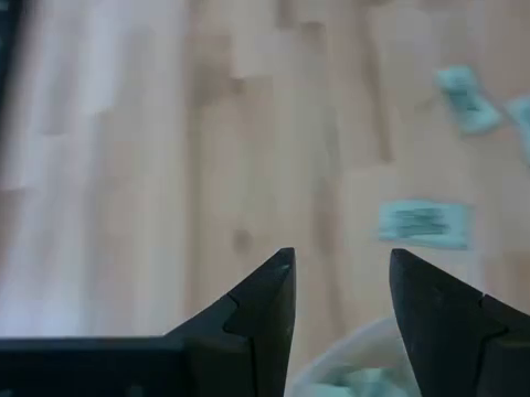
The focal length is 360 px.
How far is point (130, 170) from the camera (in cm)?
33.1
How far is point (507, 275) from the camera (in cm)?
23.3
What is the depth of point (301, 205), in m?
0.281
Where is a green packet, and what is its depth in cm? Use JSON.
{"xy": [478, 117], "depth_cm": 26.5}
